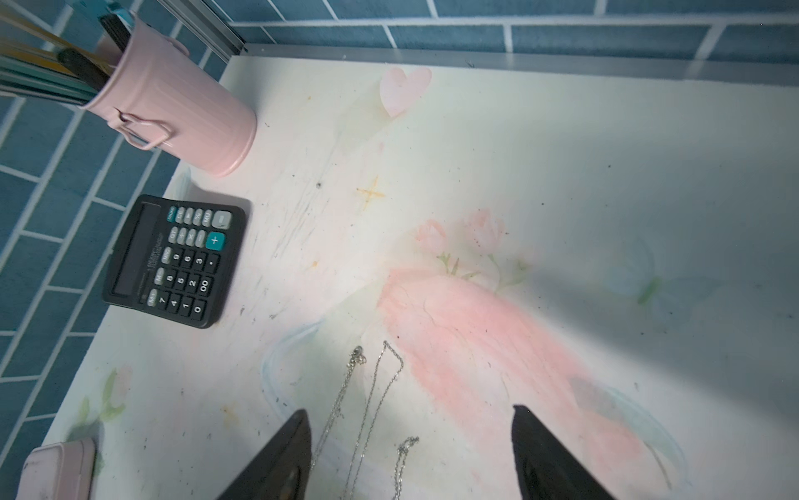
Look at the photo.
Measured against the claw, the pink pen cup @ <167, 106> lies left.
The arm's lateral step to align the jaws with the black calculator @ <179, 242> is 24.1 centimetres to the left.
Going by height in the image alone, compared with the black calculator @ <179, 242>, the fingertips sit lower.
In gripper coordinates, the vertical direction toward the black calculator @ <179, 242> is down.
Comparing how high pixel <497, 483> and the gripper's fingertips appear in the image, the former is lower.
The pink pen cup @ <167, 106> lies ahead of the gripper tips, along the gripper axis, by 21.9 centimetres.
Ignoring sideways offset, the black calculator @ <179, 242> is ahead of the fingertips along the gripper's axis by 20.9 centimetres.
